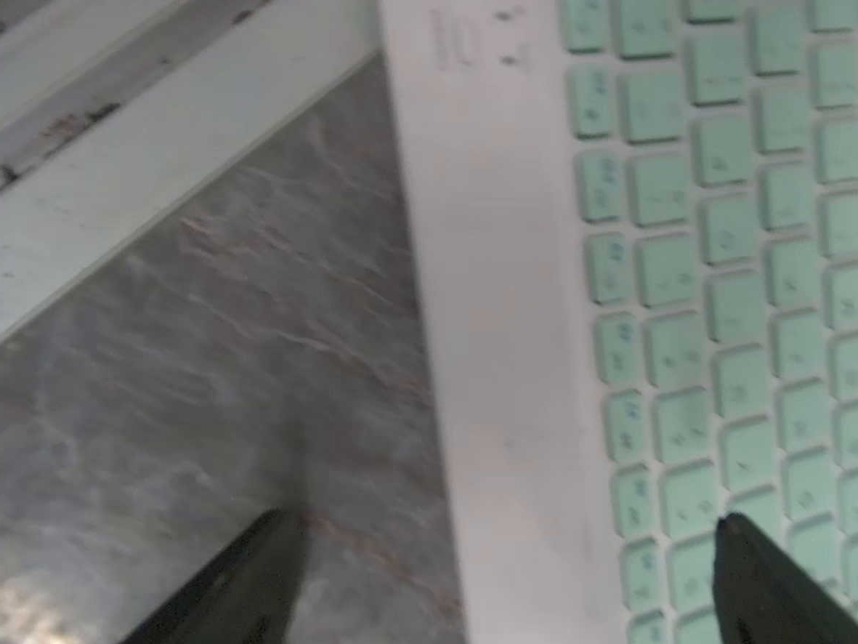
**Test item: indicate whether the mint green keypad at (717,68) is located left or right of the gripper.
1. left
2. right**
2

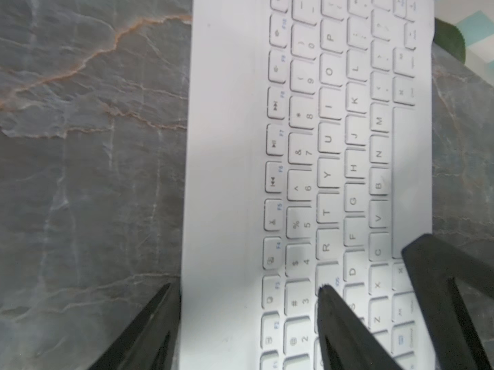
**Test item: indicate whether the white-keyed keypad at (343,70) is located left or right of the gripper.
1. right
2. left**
1

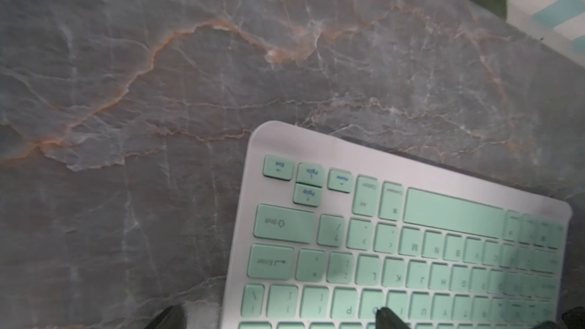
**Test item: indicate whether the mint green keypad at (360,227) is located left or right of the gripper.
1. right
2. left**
1

